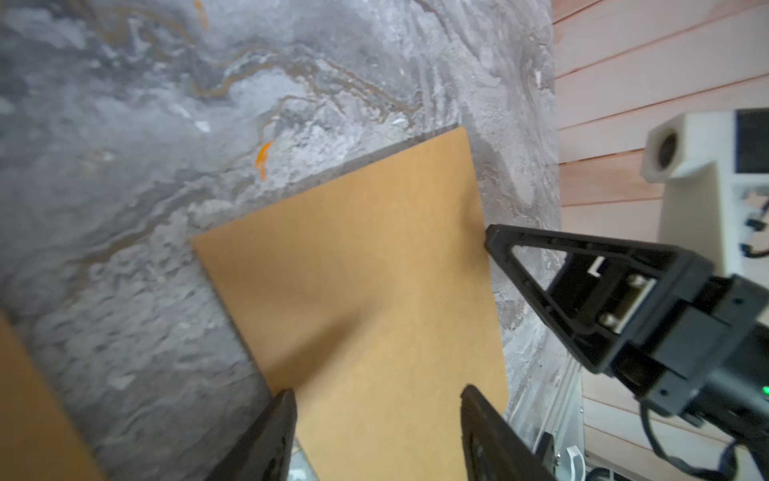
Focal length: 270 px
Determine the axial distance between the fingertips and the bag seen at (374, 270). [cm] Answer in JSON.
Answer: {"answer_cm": 4.5}
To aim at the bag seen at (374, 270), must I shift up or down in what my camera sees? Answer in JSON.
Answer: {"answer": "up"}
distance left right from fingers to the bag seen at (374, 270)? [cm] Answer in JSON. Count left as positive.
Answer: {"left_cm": 0.2}
